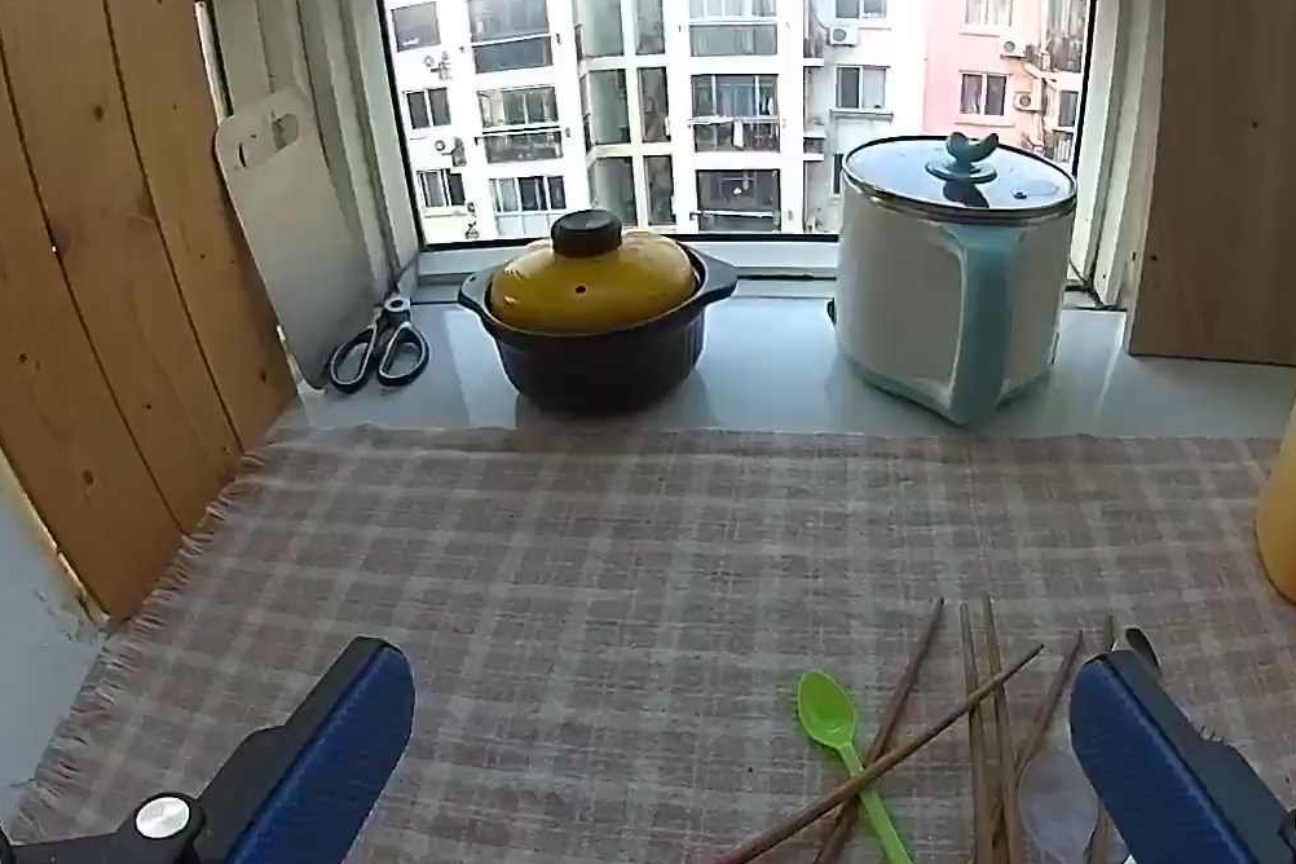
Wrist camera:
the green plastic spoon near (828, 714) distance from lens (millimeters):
347
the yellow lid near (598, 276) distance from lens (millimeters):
518
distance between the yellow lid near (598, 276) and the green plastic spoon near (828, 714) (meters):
0.317
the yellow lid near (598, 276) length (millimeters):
139
